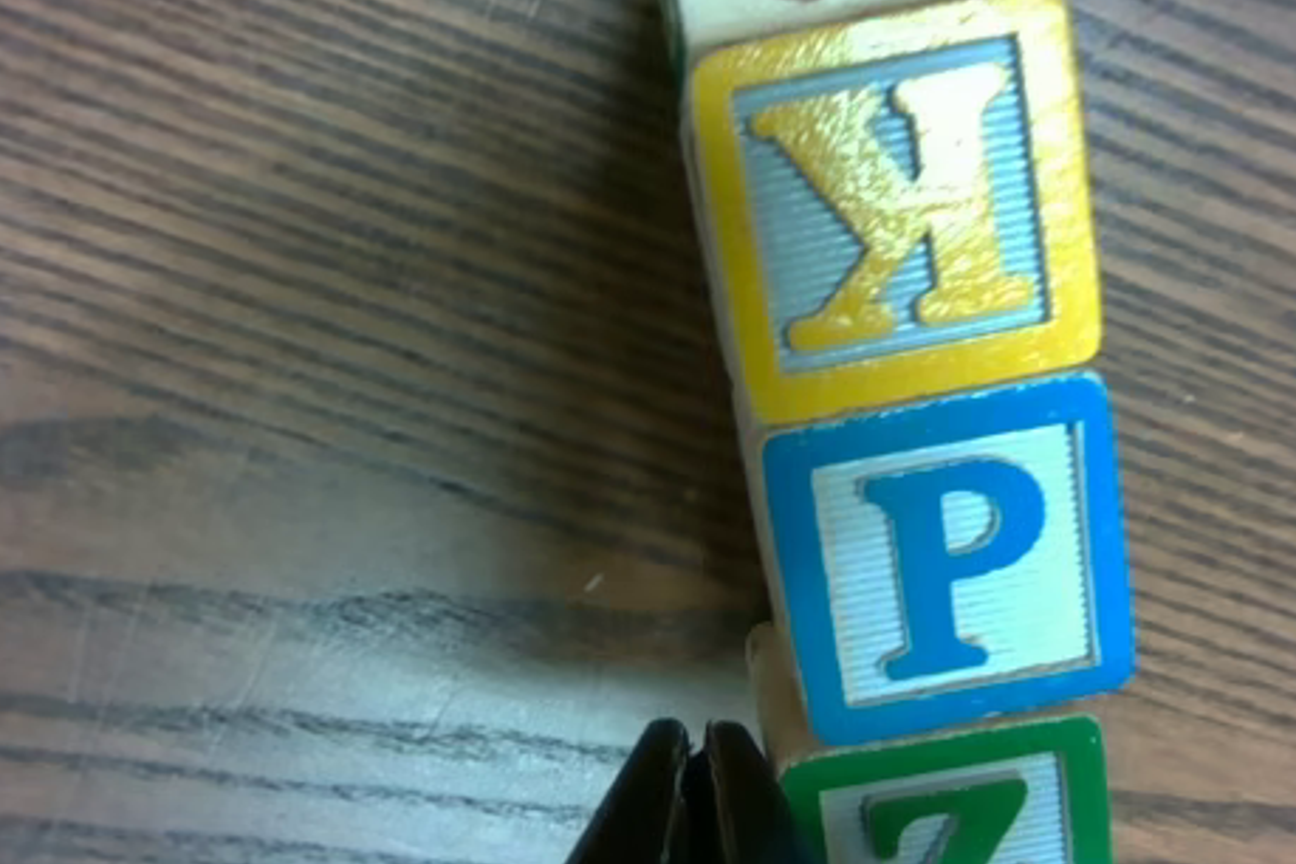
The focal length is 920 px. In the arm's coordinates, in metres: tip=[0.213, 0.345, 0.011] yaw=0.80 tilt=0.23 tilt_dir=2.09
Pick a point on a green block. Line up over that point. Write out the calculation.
Green block: at (955, 823)
Where the gripper would land: (682, 686)
Gap right in the picture ≈ 0.025 m
Gap up in the picture ≈ 0.000 m
Picture right, in the arm's axes = (cos(yaw), sin(yaw)) = (cos(0.80), sin(0.80)) = (0.697, 0.717)
Picture up, in the arm's axes = (-sin(yaw), cos(yaw)) = (-0.717, 0.697)
Move = gap right × picture right + gap up × picture up = 0.025 × (0.697, 0.717) + 0.000 × (-0.717, 0.697) = (0.017, 0.018) m
New position = tip + move = (0.213, 0.345) + (0.017, 0.018) = (0.230, 0.363) m
Distance to move = √(0.017² + 0.018²) = 0.025 m
Lined up to begin with (within 0.02 m)? 0.025 ≥ 0.02, so no
